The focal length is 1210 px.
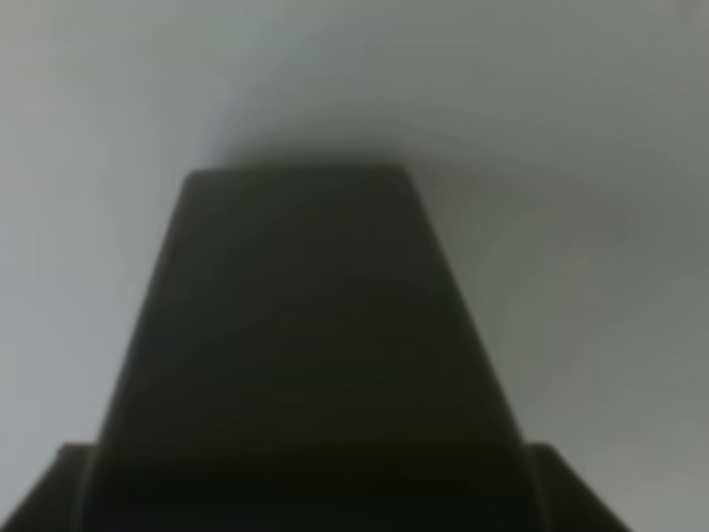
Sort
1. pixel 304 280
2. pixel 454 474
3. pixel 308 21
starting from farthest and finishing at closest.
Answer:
pixel 308 21 > pixel 304 280 > pixel 454 474

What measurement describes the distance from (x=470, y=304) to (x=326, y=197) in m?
0.034

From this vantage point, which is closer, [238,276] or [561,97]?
[238,276]

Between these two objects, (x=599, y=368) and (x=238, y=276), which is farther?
(x=599, y=368)

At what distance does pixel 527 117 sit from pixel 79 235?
0.228 ft

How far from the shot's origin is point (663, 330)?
18.3cm

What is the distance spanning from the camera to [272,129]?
17.6cm

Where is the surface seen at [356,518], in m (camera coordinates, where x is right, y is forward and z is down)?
(0.000, 0.086, 0.018)

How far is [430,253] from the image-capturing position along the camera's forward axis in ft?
0.450

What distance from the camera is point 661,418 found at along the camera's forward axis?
0.187 m

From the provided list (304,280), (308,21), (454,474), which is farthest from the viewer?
(308,21)

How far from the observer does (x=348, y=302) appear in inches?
4.75

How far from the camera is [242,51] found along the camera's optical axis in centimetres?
17.2

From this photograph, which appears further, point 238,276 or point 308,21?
point 308,21

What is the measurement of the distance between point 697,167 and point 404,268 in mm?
62

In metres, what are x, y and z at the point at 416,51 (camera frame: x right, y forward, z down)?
(0.009, 0.171, -0.030)

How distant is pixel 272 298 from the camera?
12.1 centimetres

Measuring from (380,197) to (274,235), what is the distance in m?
0.022

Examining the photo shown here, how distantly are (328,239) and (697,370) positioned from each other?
7.1 cm

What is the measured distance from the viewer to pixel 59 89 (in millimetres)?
176

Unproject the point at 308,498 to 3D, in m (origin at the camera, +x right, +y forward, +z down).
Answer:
(-0.003, 0.087, 0.016)

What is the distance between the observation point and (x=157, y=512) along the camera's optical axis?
8.6 cm
